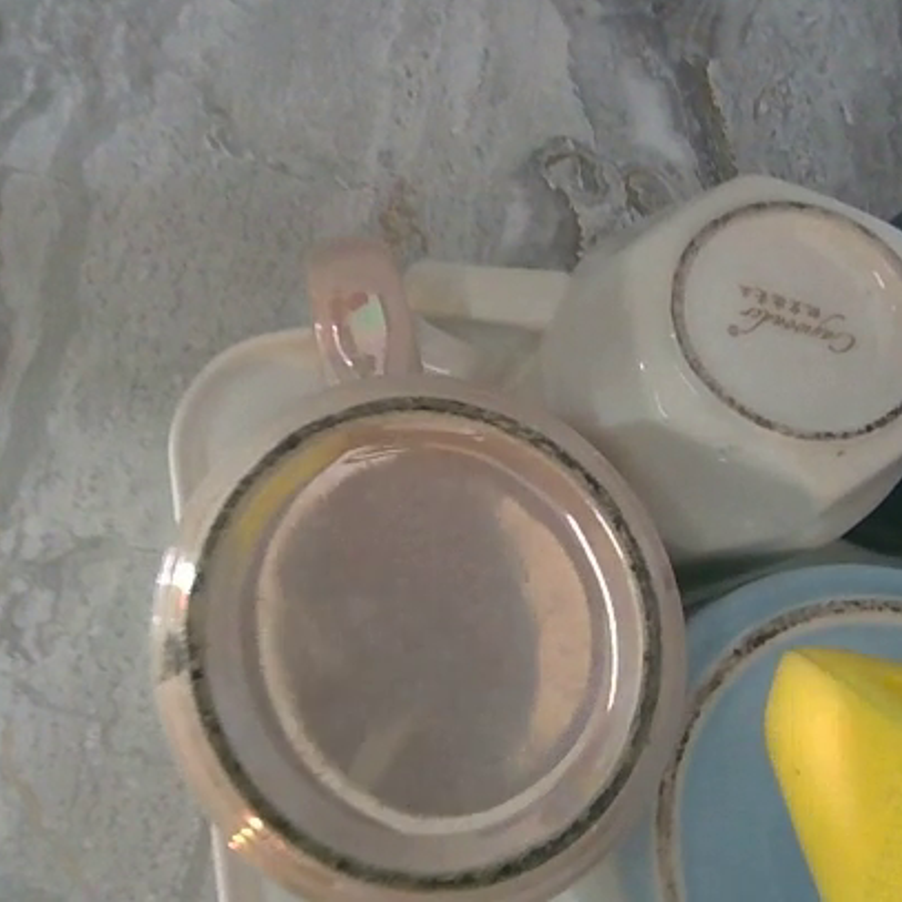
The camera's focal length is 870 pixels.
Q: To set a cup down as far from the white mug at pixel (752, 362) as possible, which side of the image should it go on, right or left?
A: left
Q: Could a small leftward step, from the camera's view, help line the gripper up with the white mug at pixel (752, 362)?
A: no
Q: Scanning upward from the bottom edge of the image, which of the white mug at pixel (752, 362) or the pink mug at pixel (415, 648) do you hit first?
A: the pink mug
